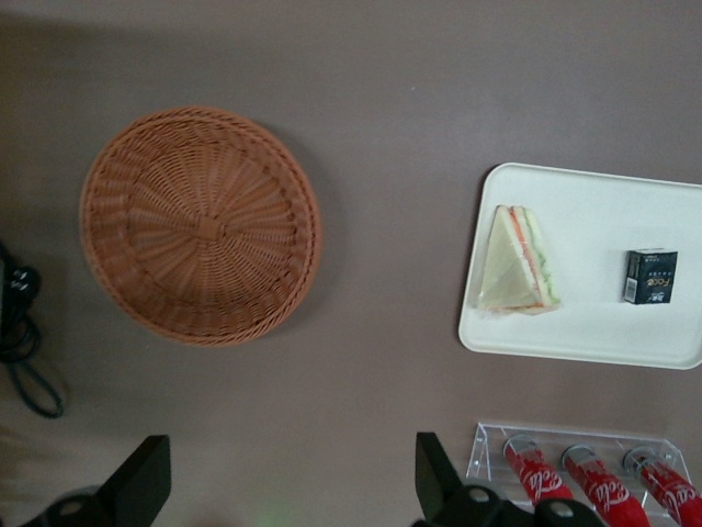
### With respect to the basket seen at column 201, row 225, is the sandwich on the right or the left as seen in the photo?
right

### To place the basket seen at column 201, row 225 at the tray seen at column 596, row 216, which direction across the image would it travel, left or right?
right

### Can you confirm whether the basket seen at column 201, row 225 is wider than 500 millimetres? Answer yes or no.
no

